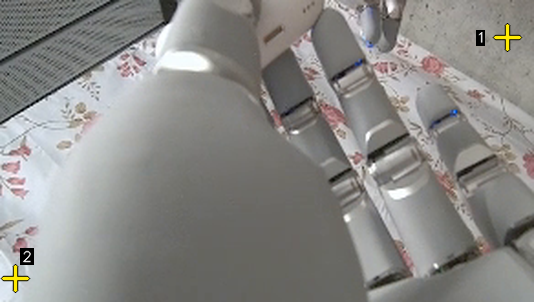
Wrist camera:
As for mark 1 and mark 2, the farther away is mark 1.
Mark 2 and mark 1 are 100.7 cm apart.
